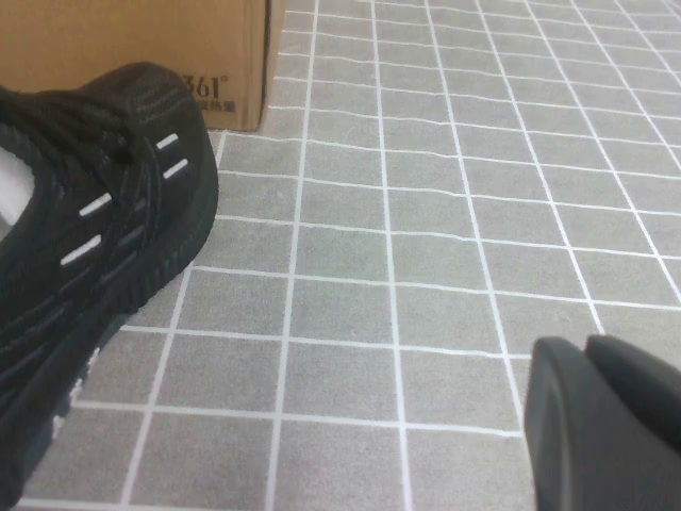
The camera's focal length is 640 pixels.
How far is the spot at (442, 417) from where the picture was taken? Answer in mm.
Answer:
192
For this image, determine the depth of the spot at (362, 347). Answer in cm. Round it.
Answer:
21
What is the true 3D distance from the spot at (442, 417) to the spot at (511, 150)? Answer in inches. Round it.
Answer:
6
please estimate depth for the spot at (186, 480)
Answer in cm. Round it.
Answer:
17
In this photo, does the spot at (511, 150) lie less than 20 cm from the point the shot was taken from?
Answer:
no
